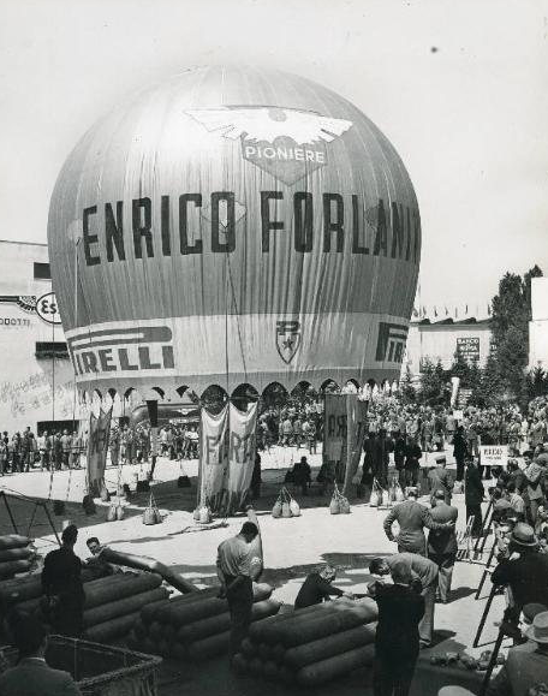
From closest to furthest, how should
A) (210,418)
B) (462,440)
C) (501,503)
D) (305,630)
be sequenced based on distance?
(305,630)
(501,503)
(210,418)
(462,440)

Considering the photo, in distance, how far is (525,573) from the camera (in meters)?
9.46

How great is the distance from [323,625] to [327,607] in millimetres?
473

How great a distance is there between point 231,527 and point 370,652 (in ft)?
37.6

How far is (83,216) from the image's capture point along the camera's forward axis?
26163 millimetres

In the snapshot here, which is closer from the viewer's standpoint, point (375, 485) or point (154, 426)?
point (375, 485)

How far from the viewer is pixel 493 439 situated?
109 ft

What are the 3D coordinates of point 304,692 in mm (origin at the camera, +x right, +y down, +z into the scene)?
(345, 3884, 10045)

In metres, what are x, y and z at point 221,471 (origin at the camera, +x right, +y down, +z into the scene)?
(-1.36, 3.21, 23.15)

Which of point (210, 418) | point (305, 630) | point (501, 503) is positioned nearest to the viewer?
point (305, 630)

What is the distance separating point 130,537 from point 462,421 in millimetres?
33986

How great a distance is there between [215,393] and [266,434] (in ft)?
13.0

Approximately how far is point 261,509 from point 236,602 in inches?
571

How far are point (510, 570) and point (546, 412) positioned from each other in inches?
1411

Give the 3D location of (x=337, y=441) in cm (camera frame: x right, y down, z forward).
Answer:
(191, 284, 2708)

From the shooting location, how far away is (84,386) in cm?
2780

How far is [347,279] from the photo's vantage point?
25584mm

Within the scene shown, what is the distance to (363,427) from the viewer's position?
2535 centimetres

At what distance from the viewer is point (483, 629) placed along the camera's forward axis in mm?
12386

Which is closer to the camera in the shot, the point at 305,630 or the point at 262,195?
the point at 305,630

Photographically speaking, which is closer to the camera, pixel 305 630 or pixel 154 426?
pixel 305 630

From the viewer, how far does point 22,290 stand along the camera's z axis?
172ft

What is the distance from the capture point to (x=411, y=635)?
8.51m
